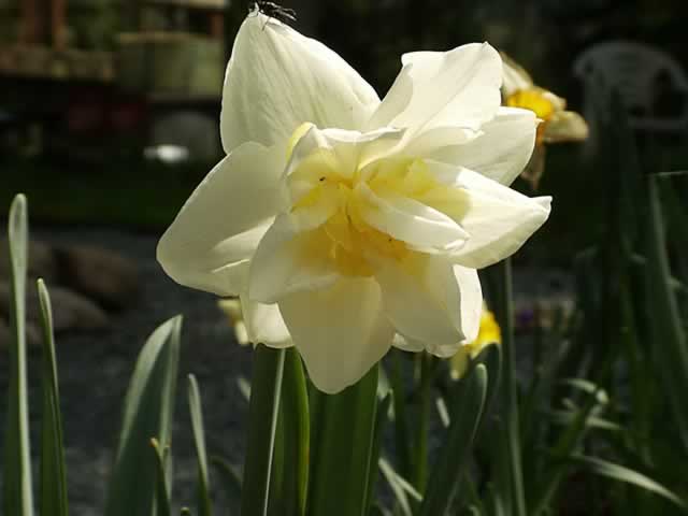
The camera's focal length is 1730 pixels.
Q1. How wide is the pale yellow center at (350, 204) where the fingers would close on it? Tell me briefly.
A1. Best guess: 1.4 inches.

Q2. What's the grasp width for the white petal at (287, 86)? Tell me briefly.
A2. 1.4 inches

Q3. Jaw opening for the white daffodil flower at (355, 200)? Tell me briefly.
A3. About 3.6 inches across.

